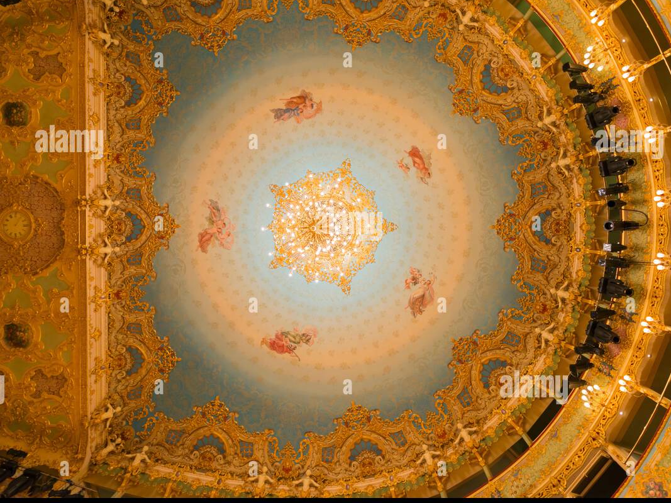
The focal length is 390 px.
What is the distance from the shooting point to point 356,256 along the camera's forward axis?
1280cm

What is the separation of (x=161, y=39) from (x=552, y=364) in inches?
575

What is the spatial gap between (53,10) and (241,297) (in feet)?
29.8

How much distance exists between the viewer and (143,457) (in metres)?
11.6

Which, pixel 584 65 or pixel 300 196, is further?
pixel 300 196

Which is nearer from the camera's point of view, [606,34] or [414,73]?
[606,34]

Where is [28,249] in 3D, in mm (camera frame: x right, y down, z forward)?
(-8104, -58, 10727)

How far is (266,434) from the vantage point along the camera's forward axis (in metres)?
12.4

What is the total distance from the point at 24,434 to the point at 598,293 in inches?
627

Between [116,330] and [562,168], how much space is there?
13.7m

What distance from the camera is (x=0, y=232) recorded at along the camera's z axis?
10.6 m

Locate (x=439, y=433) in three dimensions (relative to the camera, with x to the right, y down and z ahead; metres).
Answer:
(3.21, 5.59, 11.97)

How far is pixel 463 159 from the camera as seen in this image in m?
11.9

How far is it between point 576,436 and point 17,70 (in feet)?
57.5

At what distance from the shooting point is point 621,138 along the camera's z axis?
31.6 feet

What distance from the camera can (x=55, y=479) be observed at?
1025 centimetres

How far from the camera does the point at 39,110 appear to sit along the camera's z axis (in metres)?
10.6

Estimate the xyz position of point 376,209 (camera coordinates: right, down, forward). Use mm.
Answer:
(1342, -1366, 12646)

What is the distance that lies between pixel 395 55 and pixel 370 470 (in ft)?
40.9
